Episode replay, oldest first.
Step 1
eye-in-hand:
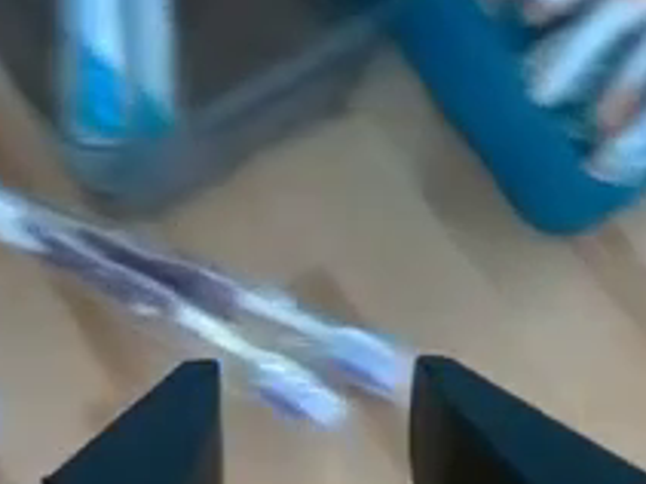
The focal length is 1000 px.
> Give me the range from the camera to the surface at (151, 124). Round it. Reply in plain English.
Depth: 13 inches.
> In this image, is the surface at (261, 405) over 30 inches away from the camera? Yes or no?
no
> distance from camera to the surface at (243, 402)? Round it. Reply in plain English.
Looks like 13 inches.
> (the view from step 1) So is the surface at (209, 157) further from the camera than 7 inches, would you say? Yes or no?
yes
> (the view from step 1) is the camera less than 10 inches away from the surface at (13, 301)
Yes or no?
no
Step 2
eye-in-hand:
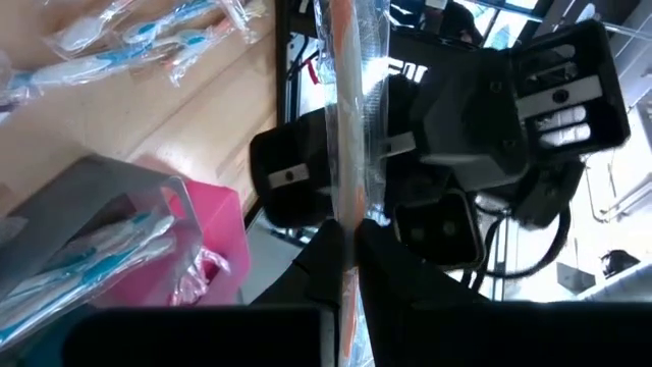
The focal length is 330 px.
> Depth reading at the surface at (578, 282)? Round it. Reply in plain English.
That's 97 inches.
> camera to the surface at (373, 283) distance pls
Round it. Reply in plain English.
Close to 3 inches.
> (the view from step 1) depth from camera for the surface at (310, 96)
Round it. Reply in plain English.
It's about 13 inches away.
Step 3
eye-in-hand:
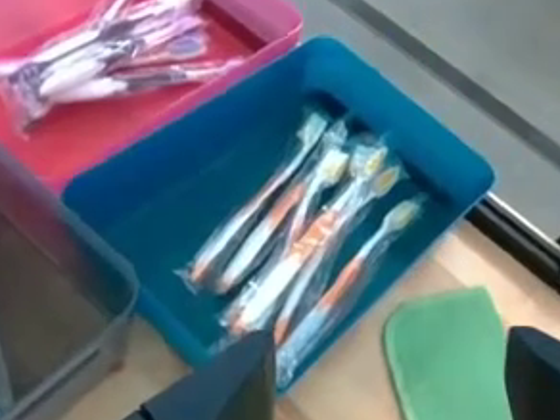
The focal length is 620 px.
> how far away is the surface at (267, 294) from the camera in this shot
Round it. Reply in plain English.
About 16 inches from the camera.
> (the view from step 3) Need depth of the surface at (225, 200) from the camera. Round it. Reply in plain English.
It's about 19 inches away.
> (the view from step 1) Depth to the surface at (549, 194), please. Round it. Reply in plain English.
14 inches or so.
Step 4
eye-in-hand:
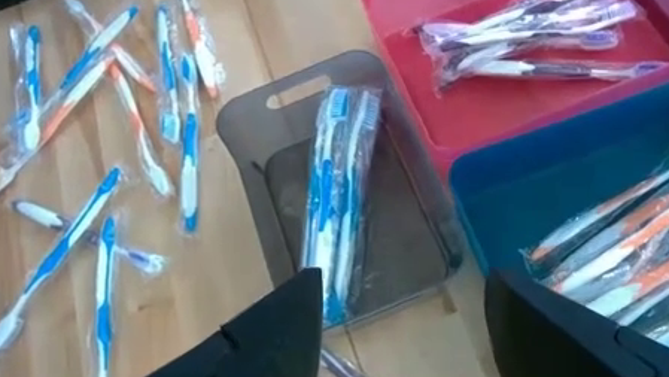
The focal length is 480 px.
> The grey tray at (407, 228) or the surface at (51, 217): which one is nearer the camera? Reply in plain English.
The grey tray at (407, 228) is closer.
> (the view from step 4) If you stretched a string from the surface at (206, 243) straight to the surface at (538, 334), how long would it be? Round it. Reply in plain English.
It comes to 15 inches.
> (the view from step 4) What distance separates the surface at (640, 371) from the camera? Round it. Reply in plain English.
The depth is 2 inches.
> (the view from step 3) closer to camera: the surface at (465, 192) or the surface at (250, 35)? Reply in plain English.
Pretty sure it's the surface at (465, 192).
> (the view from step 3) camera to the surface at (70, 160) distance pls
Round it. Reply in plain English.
19 inches from the camera.
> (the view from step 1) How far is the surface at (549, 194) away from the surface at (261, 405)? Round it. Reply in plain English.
I'd say 5 inches.
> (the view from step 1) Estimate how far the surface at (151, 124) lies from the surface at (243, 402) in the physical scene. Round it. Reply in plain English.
It comes to 4 inches.
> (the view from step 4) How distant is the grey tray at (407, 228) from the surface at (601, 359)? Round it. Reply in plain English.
Somewhere around 13 inches.
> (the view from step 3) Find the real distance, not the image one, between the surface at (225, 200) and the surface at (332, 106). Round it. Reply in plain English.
About 5 inches, straight-line.
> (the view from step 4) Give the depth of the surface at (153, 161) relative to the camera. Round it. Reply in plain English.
The camera is 19 inches from the surface at (153, 161).
